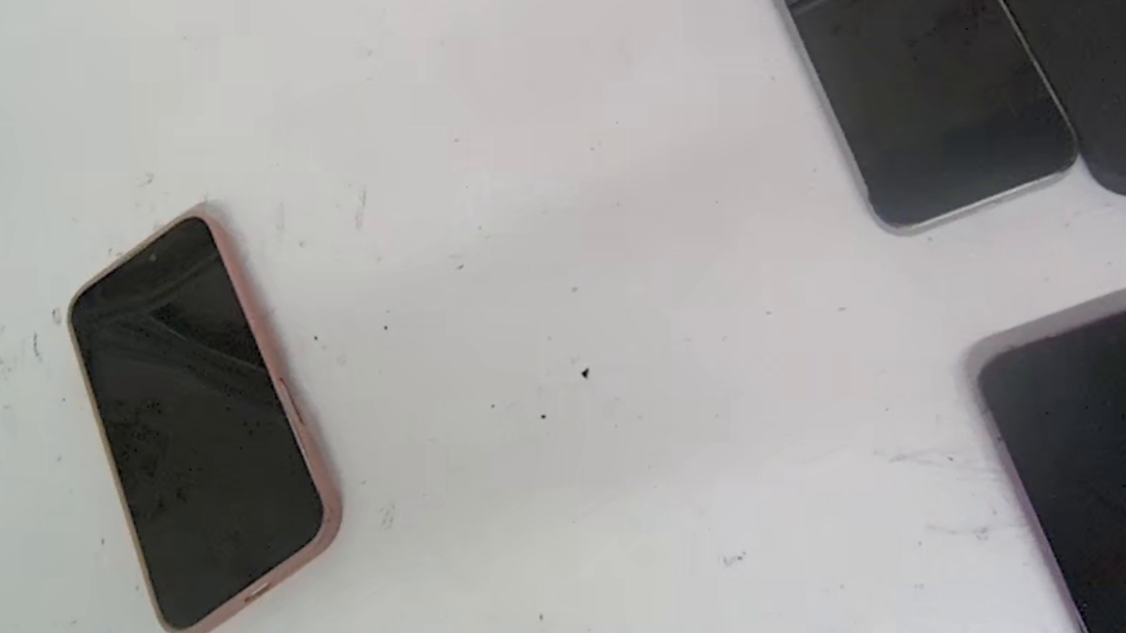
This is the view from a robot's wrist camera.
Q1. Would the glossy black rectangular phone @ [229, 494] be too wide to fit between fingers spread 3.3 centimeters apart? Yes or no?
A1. yes

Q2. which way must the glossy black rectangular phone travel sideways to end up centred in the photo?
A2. right

